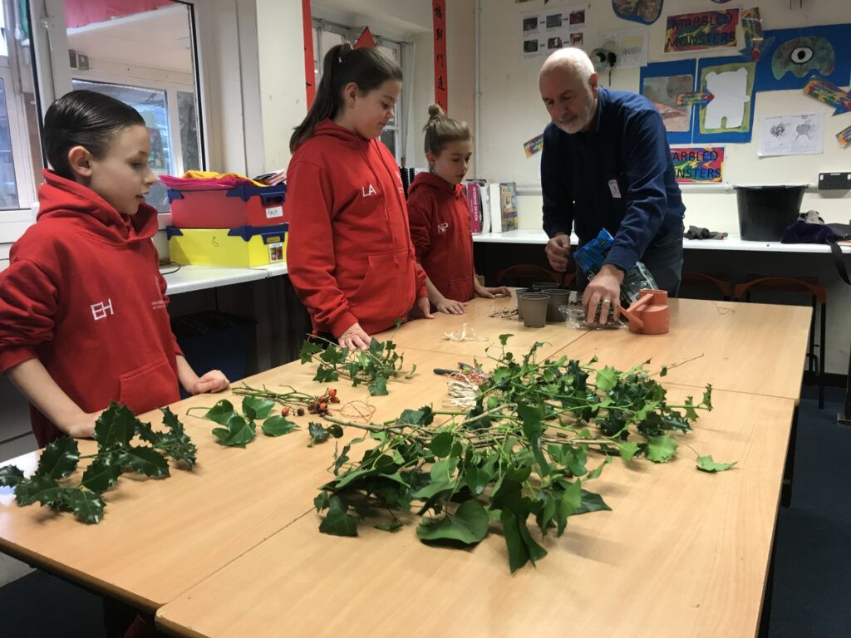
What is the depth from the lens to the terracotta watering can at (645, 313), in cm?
186.0
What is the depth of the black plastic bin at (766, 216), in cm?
350.0
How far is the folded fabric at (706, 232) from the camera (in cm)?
374.6
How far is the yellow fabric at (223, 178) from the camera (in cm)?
299.2
